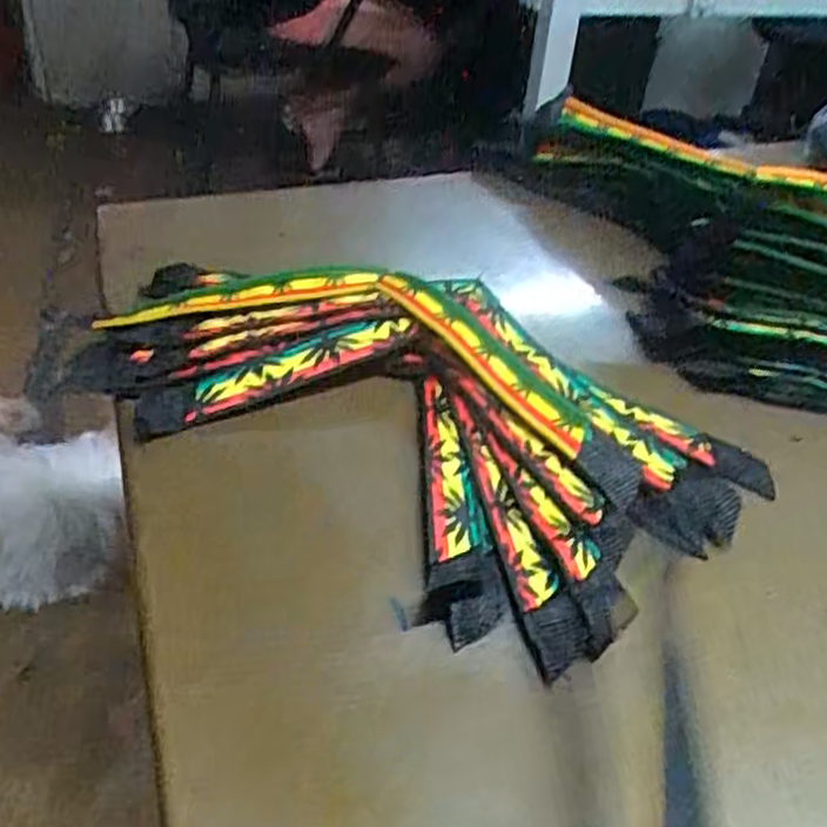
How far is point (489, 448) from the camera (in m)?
0.436
